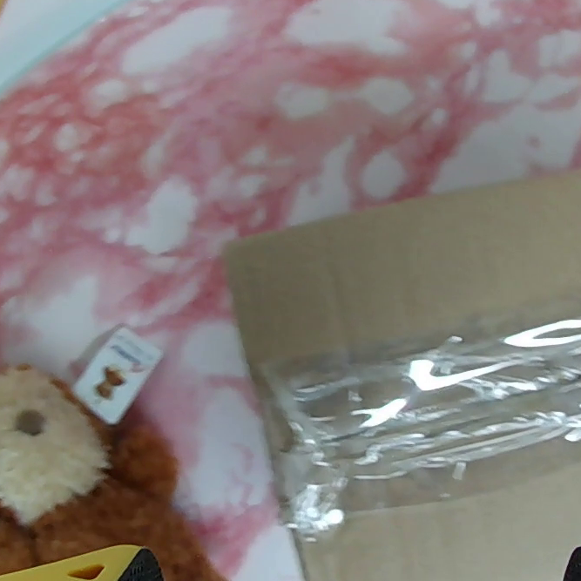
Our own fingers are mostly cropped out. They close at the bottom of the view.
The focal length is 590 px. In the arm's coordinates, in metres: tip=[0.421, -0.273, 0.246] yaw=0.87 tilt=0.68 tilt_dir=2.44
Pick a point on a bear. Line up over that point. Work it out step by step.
Bear: pixel (53, 469)
Where the gripper would land: (331, 499)
Gap right in the image ≈ -0.130 m
Gap up in the image ≈ -0.005 m (measured in the arm's xy plane; from this camera angle, the point appears above the landing spot)
Image right, in the arm's axes = (cos(yaw), sin(yaw)) = (cos(0.87), sin(0.87)) = (0.645, 0.764)
Image up, in the arm's axes = (-sin(yaw), cos(yaw)) = (-0.764, 0.645)
Move = gap right × image right + gap up × image up = -0.130 × (0.645, 0.764) + (-0.005) × (-0.764, 0.645) = (-0.080, -0.103) m
Target = tip + move = (0.421, -0.273) + (-0.080, -0.103) = (0.341, -0.376) m
Distance to move = √((-0.080)² + (-0.103)²) = 0.130 m
Lined up to begin with (within 0.02 m)? 0.130 ≥ 0.02, so no
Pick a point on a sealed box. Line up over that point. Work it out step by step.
Sealed box: pixel (541, 382)
Where the gripper would land: (331, 499)
Gap right in the image ≈ 0.065 m
Gap up in the image ≈ 0.034 m
Image right, in the arm's axes = (cos(yaw), sin(yaw)) = (cos(0.87), sin(0.87)) = (0.645, 0.764)
Image up, in the arm's axes = (-sin(yaw), cos(yaw)) = (-0.764, 0.645)
Move = gap right × image right + gap up × image up = 0.065 × (0.645, 0.764) + 0.034 × (-0.764, 0.645) = (0.016, 0.072) m
Target = tip + move = (0.421, -0.273) + (0.016, 0.072) = (0.437, -0.201) m
Distance to move = √(0.016² + 0.072²) = 0.074 m
Lined up to begin with (within 0.02 m)? 0.074 ≥ 0.02, so no
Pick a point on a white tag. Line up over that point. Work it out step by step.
White tag: pixel (114, 374)
Where the gripper would land: (331, 499)
Gap right in the image ≈ -0.127 m
Gap up in the image ≈ 0.046 m
Image right, in the arm's axes = (cos(yaw), sin(yaw)) = (cos(0.87), sin(0.87)) = (0.645, 0.764)
Image up, in the arm's axes = (-sin(yaw), cos(yaw)) = (-0.764, 0.645)
Move = gap right × image right + gap up × image up = -0.127 × (0.645, 0.764) + 0.046 × (-0.764, 0.645) = (-0.117, -0.067) m
Target = tip + move = (0.421, -0.273) + (-0.117, -0.067) = (0.304, -0.340) m
Distance to move = √((-0.117)² + (-0.067)²) = 0.135 m
Lined up to begin with (within 0.02 m)? 0.135 ≥ 0.02, so no
